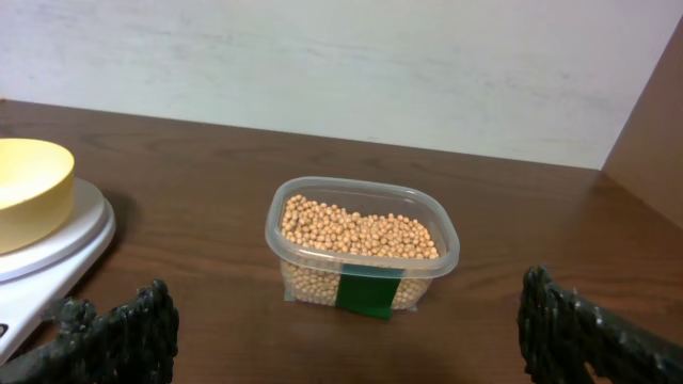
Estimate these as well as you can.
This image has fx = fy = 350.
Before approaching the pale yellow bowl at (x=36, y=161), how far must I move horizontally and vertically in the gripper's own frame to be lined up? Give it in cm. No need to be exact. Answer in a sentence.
The alignment correction needed for the pale yellow bowl at (x=36, y=161) in the tool frame is 27 centimetres to the left and 3 centimetres down.

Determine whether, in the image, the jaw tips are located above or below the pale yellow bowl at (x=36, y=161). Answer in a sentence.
In the image, the jaw tips are below the pale yellow bowl at (x=36, y=161).

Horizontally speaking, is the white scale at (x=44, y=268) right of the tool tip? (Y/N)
N

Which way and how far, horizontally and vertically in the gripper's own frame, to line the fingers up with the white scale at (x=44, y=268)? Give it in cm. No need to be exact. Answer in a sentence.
To line the gripper up with the white scale at (x=44, y=268) in its own frame, it should move 23 centimetres to the left and 9 centimetres down.

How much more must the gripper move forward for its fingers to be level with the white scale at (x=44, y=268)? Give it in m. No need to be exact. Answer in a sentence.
Only counting the approach direction, the white scale at (x=44, y=268) is forward of the fingertip plane by 0.14 metres.

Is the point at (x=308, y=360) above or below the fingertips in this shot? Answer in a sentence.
The point at (x=308, y=360) appears below the fingertips in the shot.

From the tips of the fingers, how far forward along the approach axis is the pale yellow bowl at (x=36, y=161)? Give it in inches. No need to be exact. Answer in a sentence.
The approach-axis offset between the TCP and the pale yellow bowl at (x=36, y=161) is 8 inches.

